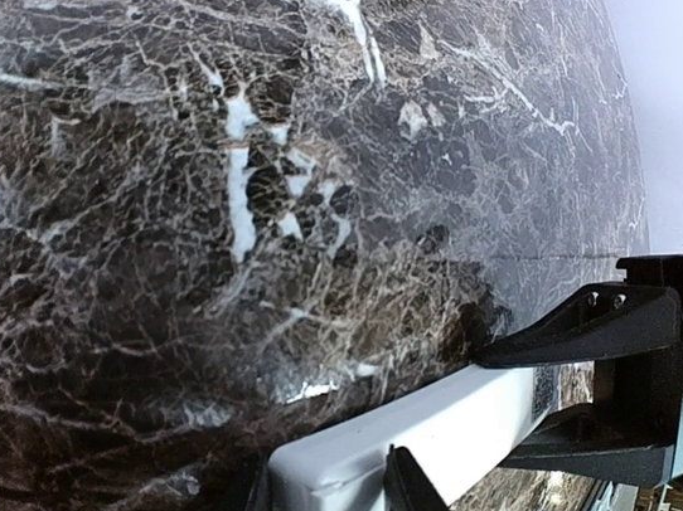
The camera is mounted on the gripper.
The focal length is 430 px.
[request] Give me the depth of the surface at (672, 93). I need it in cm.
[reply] 51.4 centimetres.
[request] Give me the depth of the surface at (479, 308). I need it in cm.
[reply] 16.7 centimetres.
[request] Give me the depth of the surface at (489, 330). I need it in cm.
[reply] 17.3 centimetres.
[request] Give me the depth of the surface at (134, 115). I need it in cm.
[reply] 7.8 centimetres.
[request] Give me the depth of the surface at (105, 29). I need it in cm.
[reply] 7.2 centimetres.
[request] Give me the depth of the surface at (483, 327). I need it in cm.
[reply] 17.0 centimetres.
